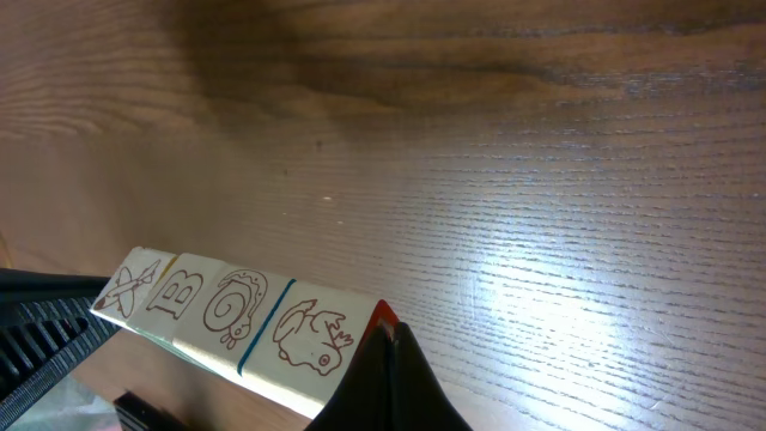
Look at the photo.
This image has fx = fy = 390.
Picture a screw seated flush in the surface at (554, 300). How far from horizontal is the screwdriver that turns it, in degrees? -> 90
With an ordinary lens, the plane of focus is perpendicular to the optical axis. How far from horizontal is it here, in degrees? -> 37
